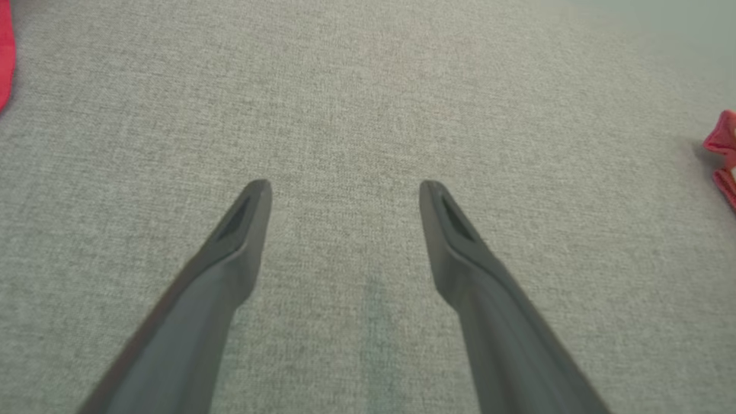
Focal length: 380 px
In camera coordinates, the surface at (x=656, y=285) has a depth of 17 cm.
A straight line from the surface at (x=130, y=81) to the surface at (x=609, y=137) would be 26 cm long.
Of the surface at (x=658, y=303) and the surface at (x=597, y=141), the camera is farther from the surface at (x=597, y=141).
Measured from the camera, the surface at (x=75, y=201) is 12 cm away.
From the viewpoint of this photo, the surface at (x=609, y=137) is 22 cm away.
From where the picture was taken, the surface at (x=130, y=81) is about 15 cm away.
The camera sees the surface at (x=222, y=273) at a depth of 7 cm.
